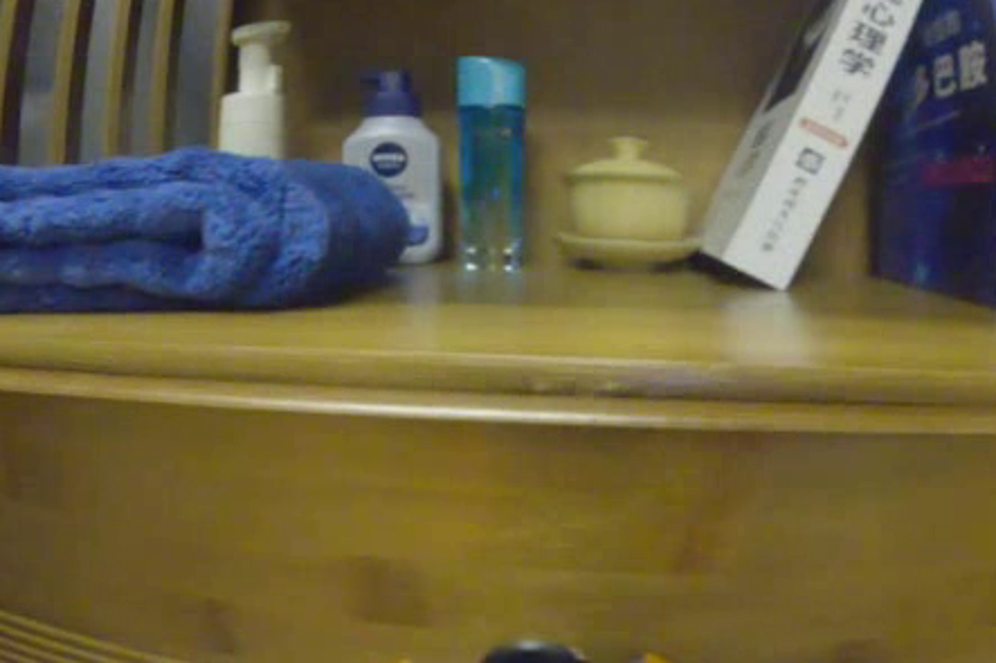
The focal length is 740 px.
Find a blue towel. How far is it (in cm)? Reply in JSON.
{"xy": [176, 230], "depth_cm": 21.4}
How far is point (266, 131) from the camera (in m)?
0.418
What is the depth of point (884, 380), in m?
0.149
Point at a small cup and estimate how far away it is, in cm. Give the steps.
Position in the image: (626, 189)
Endpoints: (569, 188), (682, 188)
Size in the image = 682 − 569 = 113 px
True size ≈ 6.1 cm
Depth = focal length × true size / size in the image = 740 × 6.1 / 113 = 39.9 cm
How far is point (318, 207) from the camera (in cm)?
22.9
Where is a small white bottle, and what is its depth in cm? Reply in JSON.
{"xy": [396, 151], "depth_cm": 41.8}
